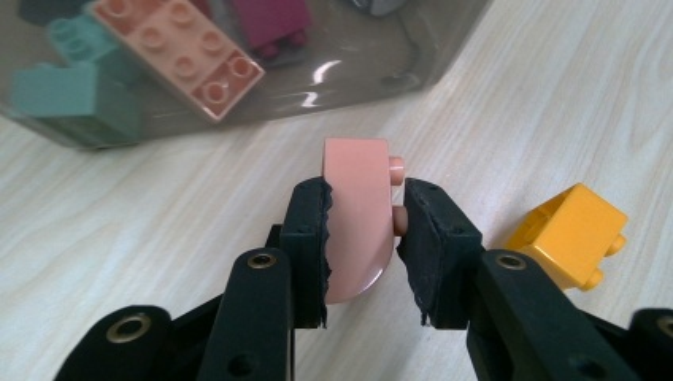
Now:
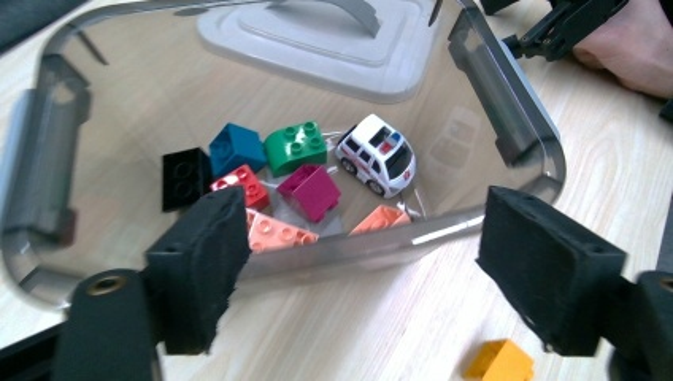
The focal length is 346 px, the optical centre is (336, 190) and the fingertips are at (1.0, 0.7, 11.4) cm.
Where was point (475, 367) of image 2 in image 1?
[518, 239]
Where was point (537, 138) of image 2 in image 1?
out of view
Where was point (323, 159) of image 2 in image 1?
out of view
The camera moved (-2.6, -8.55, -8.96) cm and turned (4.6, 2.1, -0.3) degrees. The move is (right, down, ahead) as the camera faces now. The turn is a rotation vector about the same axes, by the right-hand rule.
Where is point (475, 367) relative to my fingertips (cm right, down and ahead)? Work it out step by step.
Match in image 1: (518, 239)
Lens distortion: small
Corrected for the turn = (518, 239) rotated by (-4.6, -2.1, 0.3) degrees = (504, 267)
Disparity in y = 267 - 367 = -100 px
Pixels from centre = 267 - 190 = 77 px
Depth = (focal length * move down - pixels from centre * move ahead) / disparity = (346 * (-8.55) - 77 * (-8.96)) / (-100) = (-2958.3 - (-689.92)) / (-100) = -2268.38 / (-100) = 22.7 cm
Right of the camera ≈ 9.3 cm
Down from the camera ≈ 11.7 cm
Offset = (right, down, depth) - fingertips = (9.3, 11.7, 22.7) - (1.0, 0.7, 11.4) = (8.3, 11.0, 11.3) cm
Between the fingers? no
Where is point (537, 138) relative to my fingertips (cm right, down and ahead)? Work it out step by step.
Match in image 1: out of view, so can't triangulate
Estimated depth ≈ 16.2 cm
Right of the camera = (x - centre x) * depth / focal length = (537 - 336) * 16.2 / 346 = 9.4 cm
Down from the camera = (y - centre y) * depth / focal length = (138 - 190) * 16.2 / 346 = -2.4 cm
Offset = (right, down, depth) - fingertips = (9.4, -2.4, 16.2) - (1.0, 0.7, 11.4) = (8.4, -3.1, 4.8) cm
Between the fingers? no
